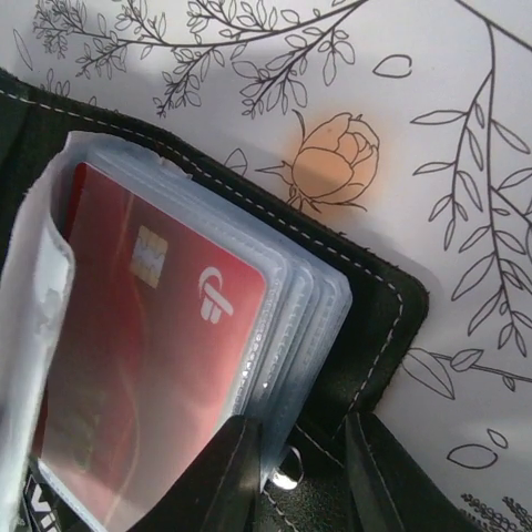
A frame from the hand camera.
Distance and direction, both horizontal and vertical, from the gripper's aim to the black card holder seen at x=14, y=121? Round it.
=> Slide 3 inches to the left and 2 inches up.
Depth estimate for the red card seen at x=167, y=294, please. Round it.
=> 4 inches.
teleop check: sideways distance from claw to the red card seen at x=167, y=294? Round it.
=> Roughly 1 inch to the left.
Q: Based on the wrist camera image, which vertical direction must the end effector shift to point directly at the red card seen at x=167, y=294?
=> Up, in its own frame.
